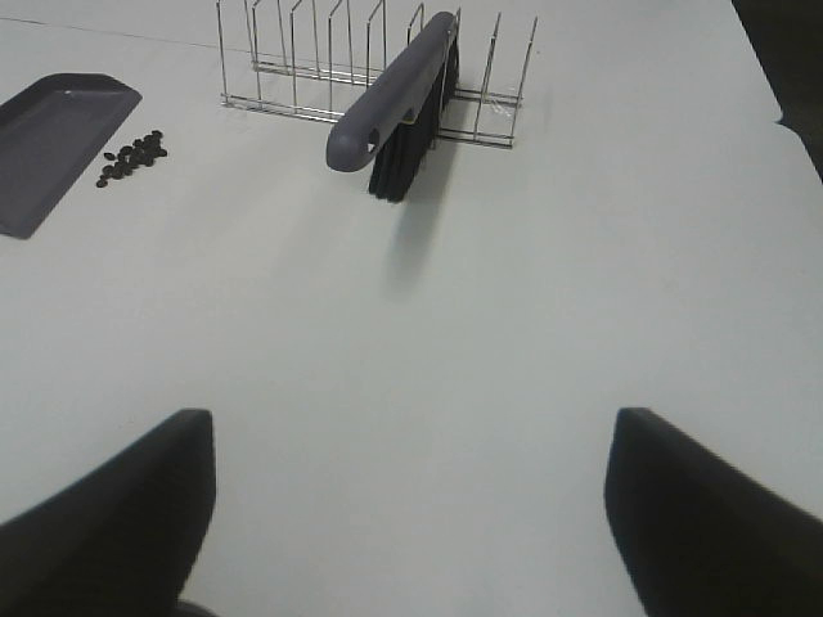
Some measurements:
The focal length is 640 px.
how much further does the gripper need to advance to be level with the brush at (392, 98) 14 in
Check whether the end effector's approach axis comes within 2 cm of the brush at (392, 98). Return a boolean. false
